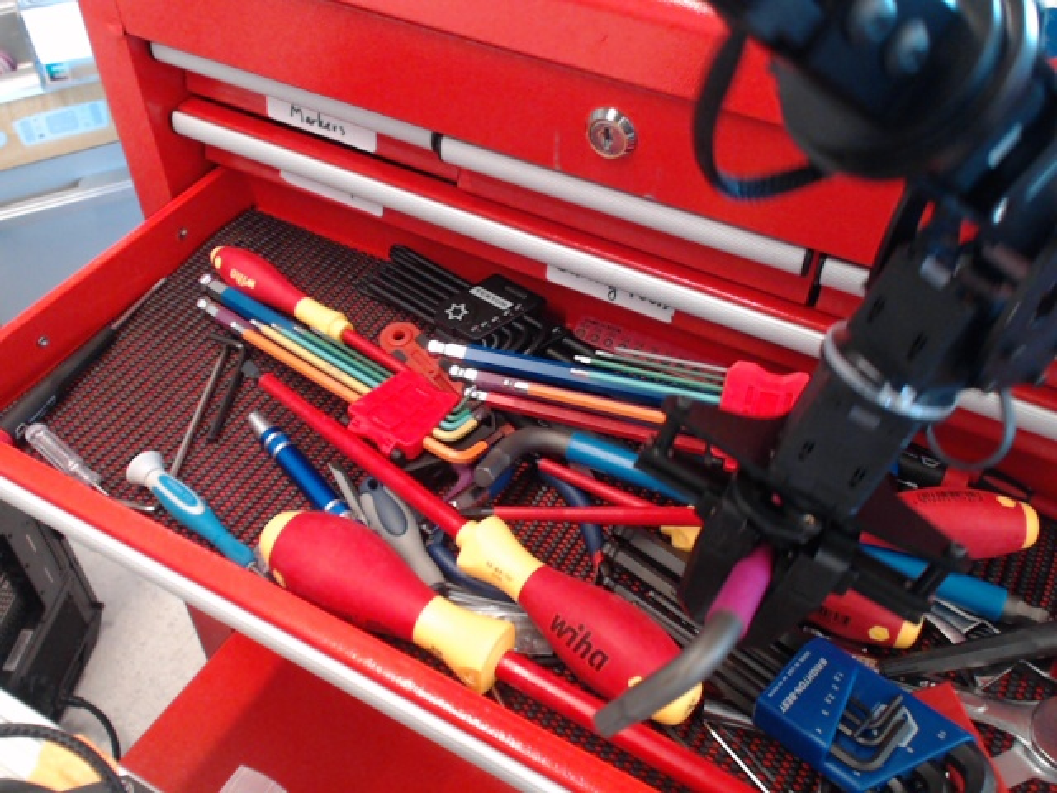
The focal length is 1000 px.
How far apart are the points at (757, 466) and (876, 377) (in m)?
0.047
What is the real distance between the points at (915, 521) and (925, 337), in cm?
7.3
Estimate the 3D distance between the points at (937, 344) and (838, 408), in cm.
3.5
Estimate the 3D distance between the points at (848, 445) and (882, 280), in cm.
4.8
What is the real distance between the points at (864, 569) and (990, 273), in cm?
9.9
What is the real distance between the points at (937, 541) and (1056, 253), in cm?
10.4
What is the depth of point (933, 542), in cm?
30.2
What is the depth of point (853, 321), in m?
0.279
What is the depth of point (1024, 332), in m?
0.255
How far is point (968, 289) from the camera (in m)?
0.251
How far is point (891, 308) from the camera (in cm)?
26.9
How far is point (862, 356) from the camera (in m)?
0.277
